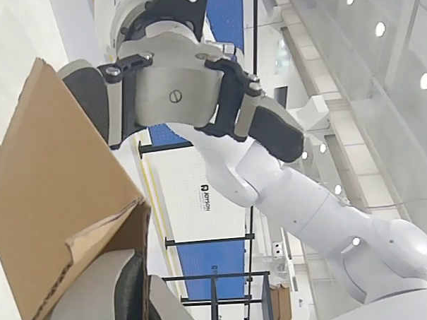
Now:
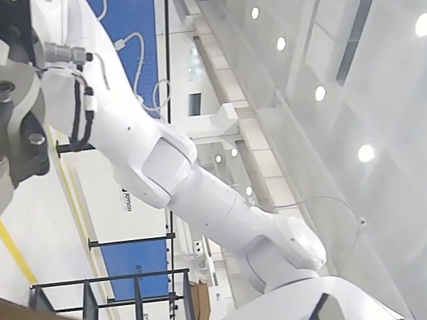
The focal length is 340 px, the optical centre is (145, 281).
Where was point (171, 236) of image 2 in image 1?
[250, 236]
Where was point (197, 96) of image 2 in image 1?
[283, 89]
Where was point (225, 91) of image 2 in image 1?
[315, 83]
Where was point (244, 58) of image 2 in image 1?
[337, 46]
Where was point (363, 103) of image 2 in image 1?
out of view
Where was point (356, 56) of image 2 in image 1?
out of view
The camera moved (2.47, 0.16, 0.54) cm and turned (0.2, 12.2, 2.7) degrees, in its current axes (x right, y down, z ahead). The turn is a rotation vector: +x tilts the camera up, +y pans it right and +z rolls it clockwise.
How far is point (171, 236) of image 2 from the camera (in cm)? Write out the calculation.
Same point in image 1: (250, 236)
Lens distortion: small
Corrected for the turn = (250, 236) rotated by (-0.2, -12.2, -2.7) degrees = (172, 236)
Shift in x = 172 - 171 = 1 px, too small to triangulate
Estimated depth ≈ 391.3 cm
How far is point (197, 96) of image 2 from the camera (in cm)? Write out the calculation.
Same point in image 1: (283, 89)
Lens distortion: too large to triangulate
Estimated depth ≈ 627.3 cm
